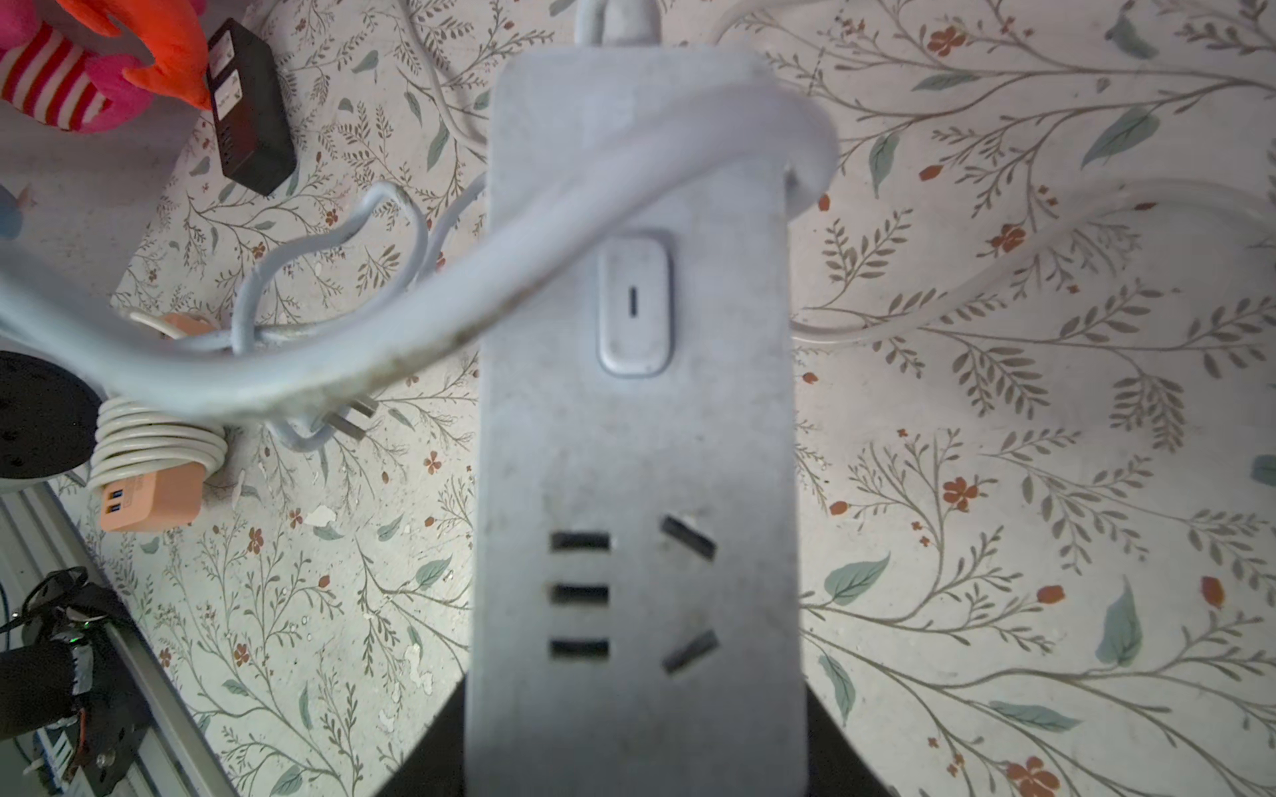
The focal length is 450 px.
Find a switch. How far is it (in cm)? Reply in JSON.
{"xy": [635, 283], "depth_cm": 6.4}
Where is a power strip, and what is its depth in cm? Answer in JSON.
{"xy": [635, 676], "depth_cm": 5.8}
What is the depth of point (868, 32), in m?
0.248
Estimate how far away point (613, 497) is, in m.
0.061
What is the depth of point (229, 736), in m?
0.330
